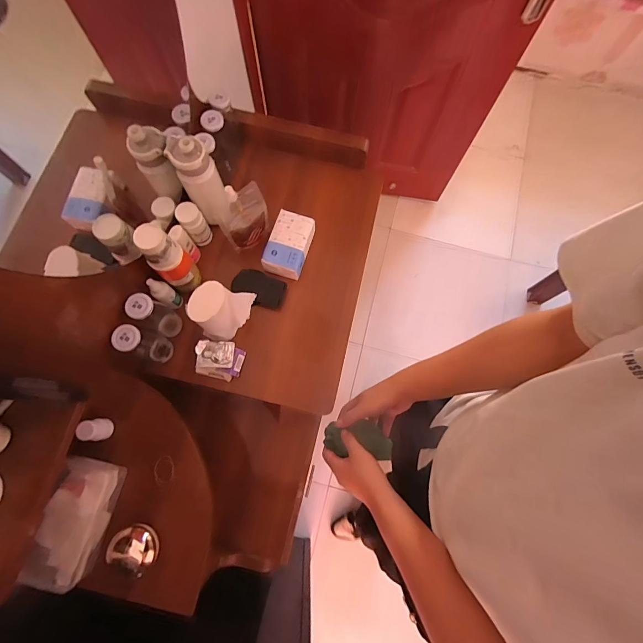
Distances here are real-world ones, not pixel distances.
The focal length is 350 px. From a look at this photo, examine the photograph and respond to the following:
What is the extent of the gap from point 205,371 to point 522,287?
1576mm

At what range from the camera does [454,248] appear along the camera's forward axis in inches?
64.13

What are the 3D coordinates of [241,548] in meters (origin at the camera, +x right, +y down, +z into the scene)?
(-0.183, 0.517, 0.790)

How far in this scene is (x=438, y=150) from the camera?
141.6 cm

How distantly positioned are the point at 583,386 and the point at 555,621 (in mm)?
171

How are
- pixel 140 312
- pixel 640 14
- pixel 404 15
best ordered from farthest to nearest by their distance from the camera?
pixel 640 14, pixel 404 15, pixel 140 312

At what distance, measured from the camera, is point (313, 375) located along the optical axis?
81.5cm

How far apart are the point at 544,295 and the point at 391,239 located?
707 millimetres

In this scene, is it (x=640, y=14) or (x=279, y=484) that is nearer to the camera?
(x=279, y=484)

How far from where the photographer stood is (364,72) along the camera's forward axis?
3.789 feet

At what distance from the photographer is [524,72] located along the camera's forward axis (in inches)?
66.53

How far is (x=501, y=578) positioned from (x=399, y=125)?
1.41 m

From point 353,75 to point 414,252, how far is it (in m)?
0.78

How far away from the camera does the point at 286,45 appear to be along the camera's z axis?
1168mm

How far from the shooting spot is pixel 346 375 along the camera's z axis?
1.40m

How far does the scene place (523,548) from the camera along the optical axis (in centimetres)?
30.7

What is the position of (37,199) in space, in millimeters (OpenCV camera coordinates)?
(-801, -345, 979)

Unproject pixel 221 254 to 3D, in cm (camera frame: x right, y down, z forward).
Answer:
(-27.0, -18.0, 93.9)

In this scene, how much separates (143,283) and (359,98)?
1049 mm

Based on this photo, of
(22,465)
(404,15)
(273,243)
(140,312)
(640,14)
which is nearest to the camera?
(22,465)

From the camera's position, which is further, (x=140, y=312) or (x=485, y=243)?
(x=485, y=243)

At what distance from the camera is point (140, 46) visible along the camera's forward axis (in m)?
1.21
